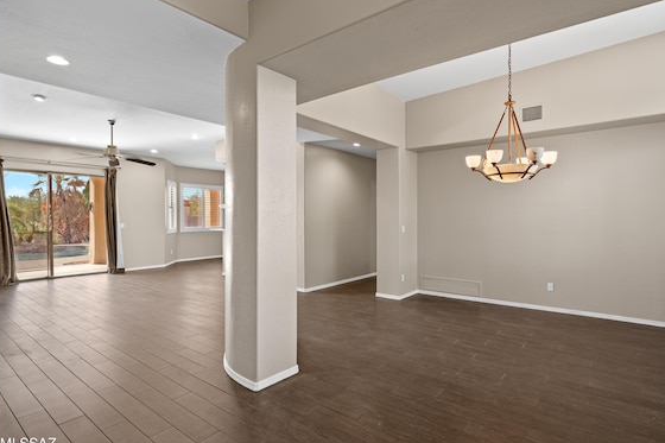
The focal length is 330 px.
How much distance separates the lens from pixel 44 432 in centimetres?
219

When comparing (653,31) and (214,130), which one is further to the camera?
(214,130)

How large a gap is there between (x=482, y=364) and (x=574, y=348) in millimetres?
1154

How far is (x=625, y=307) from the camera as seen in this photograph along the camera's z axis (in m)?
4.30

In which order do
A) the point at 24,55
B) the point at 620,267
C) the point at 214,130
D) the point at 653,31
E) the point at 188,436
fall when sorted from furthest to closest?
the point at 214,130 > the point at 620,267 > the point at 653,31 > the point at 24,55 > the point at 188,436

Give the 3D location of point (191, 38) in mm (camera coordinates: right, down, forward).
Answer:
(-1092, -1420, 2552)

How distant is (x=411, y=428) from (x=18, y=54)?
13.3ft

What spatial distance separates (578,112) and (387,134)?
2461 millimetres

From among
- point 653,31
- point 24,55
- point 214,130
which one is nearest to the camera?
point 24,55

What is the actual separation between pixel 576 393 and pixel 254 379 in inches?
99.4

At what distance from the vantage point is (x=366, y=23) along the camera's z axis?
2.03 metres

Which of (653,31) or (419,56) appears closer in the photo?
(419,56)

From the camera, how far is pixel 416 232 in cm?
596

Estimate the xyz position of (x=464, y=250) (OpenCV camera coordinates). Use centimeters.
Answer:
(217, 46, 549)

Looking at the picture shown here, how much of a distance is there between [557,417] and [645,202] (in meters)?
3.34

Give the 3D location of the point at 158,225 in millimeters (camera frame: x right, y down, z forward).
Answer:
(-4834, 92, 9270)

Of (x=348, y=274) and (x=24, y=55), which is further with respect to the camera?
(x=348, y=274)

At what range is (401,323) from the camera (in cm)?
432

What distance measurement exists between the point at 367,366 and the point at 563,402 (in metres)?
1.52

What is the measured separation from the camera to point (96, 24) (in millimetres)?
2278

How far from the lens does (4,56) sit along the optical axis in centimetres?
266

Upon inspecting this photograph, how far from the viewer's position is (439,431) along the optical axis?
2180mm

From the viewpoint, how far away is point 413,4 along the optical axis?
6.06ft
